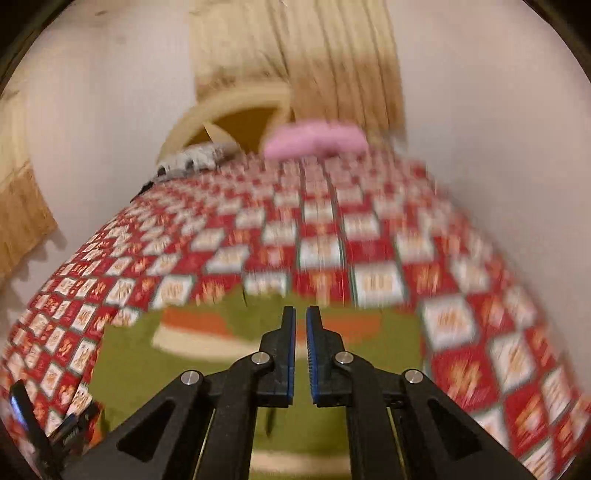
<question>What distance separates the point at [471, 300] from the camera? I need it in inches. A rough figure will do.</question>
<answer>11 in.</answer>
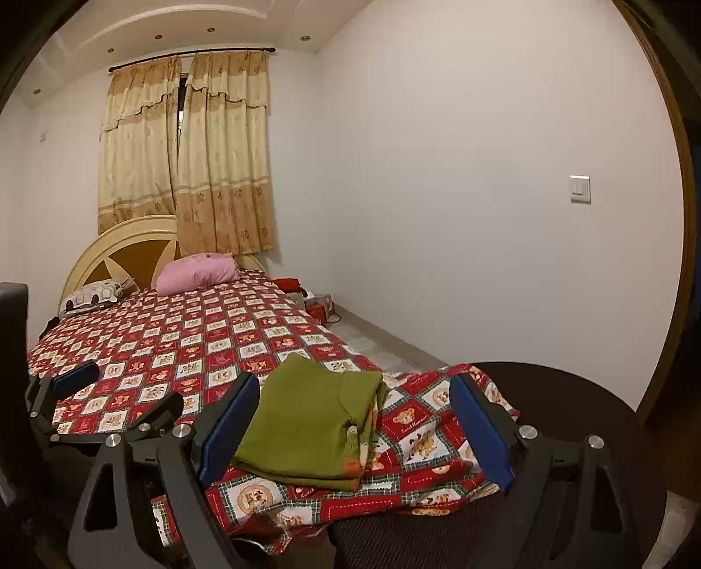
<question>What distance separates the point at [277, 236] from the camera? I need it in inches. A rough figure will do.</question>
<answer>84 in.</answer>
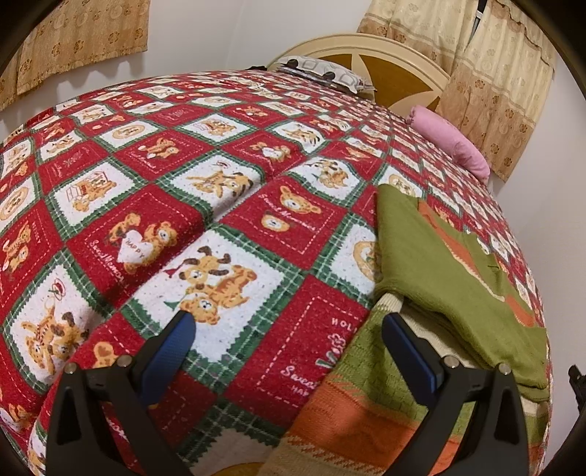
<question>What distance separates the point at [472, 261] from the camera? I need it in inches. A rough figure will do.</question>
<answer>9 in.</answer>
